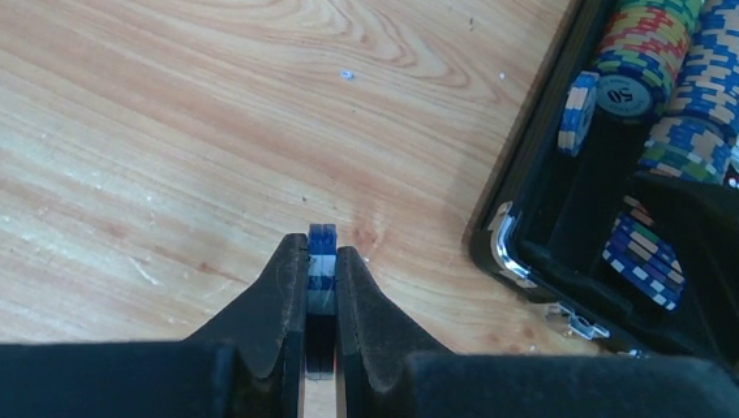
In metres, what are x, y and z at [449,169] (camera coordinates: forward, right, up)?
(0.271, 0.037, 0.019)

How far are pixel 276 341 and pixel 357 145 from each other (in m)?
0.182

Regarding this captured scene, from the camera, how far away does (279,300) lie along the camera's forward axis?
0.328 feet

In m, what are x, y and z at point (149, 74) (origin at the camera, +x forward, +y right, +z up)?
(0.227, -0.092, 0.056)

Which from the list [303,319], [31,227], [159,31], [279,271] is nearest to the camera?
[303,319]

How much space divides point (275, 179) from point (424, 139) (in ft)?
0.245

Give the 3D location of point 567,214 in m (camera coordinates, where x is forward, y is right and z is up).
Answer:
(0.275, 0.093, -0.002)

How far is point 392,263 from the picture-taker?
254 mm

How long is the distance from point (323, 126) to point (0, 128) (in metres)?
0.130

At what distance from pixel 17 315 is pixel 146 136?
0.273ft

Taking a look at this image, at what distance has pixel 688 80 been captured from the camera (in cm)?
28.2

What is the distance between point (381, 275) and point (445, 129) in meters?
0.078

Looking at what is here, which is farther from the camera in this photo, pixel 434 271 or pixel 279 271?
pixel 434 271

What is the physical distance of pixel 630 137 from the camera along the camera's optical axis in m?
0.291

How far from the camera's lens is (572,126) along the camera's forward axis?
0.839 ft

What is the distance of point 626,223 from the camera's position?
268 millimetres

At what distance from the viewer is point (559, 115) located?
0.841 feet

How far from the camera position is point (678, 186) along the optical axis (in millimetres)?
207

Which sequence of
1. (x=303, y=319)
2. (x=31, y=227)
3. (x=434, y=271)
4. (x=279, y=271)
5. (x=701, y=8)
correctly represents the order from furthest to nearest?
1. (x=701, y=8)
2. (x=434, y=271)
3. (x=31, y=227)
4. (x=279, y=271)
5. (x=303, y=319)

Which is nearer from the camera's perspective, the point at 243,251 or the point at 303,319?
the point at 303,319

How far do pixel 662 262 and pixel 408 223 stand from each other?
0.116 m

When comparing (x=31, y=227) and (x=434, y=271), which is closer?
(x=31, y=227)

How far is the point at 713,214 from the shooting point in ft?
0.634
